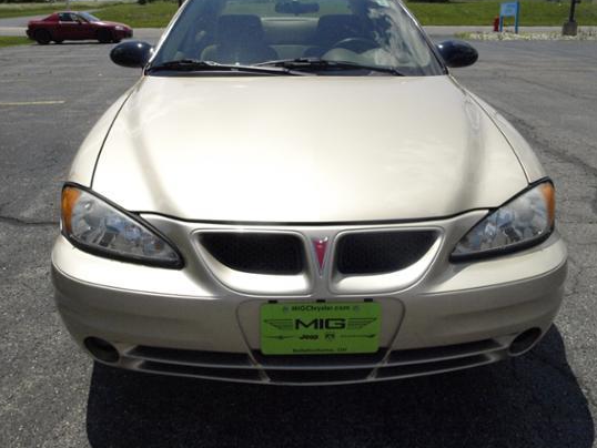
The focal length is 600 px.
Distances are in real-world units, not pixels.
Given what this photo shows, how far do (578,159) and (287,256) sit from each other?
4601 mm

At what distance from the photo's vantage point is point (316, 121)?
2259 mm

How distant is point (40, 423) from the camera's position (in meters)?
2.09

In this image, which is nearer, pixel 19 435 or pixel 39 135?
pixel 19 435

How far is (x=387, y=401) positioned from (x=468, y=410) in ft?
0.95

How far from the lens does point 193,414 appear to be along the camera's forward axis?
2142mm

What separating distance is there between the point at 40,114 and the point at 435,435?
23.3ft

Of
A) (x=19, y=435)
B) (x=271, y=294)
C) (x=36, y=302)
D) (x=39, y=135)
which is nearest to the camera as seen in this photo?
(x=271, y=294)

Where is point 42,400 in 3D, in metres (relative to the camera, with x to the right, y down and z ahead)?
(-0.94, 0.65, 2.22)

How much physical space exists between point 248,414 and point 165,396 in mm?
333

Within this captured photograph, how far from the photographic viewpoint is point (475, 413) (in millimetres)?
2142

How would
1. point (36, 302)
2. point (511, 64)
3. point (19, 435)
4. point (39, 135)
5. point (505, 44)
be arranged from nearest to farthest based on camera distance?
1. point (19, 435)
2. point (36, 302)
3. point (39, 135)
4. point (511, 64)
5. point (505, 44)

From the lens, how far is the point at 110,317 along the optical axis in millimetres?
1791

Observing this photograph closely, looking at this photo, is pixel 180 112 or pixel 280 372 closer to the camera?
pixel 280 372

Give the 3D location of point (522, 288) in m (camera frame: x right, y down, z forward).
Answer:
(0.68, 0.20, 1.82)

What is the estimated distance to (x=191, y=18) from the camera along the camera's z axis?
330 centimetres

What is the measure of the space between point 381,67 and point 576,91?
300 inches

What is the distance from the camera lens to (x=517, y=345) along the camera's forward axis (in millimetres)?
1932

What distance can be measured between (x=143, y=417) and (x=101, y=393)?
0.78 ft

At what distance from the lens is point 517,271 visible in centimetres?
183

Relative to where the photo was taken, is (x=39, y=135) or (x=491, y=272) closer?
(x=491, y=272)

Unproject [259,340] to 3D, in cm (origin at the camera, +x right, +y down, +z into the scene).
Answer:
(-11, 34, 173)

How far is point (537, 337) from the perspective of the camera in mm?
1952
